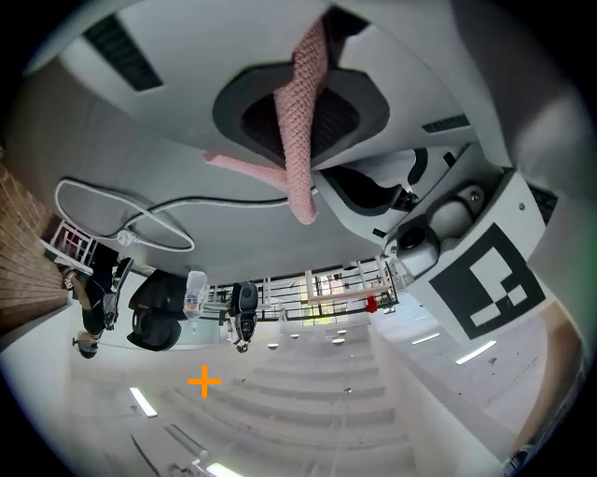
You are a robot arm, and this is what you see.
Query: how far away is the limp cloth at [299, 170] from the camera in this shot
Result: approximately 8.7 centimetres
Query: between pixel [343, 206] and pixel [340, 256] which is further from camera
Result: pixel [340, 256]
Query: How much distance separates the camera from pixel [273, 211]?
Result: approximately 21.8 centimetres
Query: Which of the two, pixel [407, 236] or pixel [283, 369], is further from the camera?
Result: pixel [283, 369]
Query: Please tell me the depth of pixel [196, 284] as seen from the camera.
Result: approximately 43.4 centimetres
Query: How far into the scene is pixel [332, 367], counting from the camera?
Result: approximately 360.8 centimetres
